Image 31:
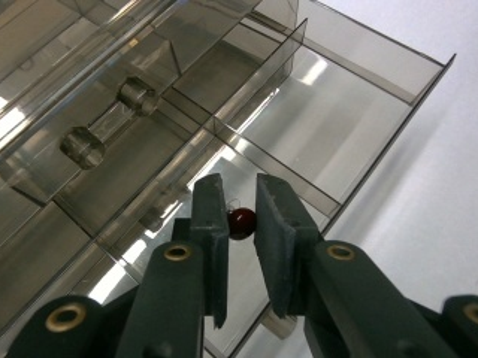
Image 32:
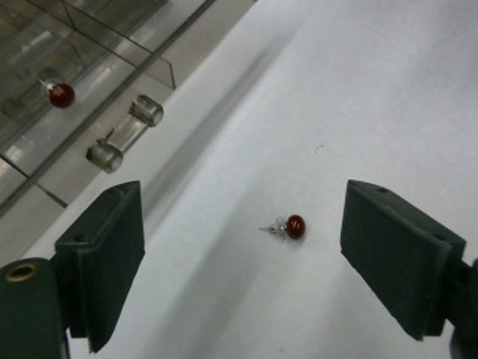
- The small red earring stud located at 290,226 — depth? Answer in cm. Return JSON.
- {"estimate_cm": 14.9}
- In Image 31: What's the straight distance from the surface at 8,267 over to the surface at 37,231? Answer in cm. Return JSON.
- {"estimate_cm": 2.4}
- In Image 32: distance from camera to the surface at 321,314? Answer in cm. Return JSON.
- {"estimate_cm": 14.0}
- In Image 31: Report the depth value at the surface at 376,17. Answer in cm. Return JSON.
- {"estimate_cm": 23.7}
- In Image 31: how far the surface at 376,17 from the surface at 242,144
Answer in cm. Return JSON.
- {"estimate_cm": 14.0}
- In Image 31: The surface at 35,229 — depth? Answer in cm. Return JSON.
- {"estimate_cm": 18.0}
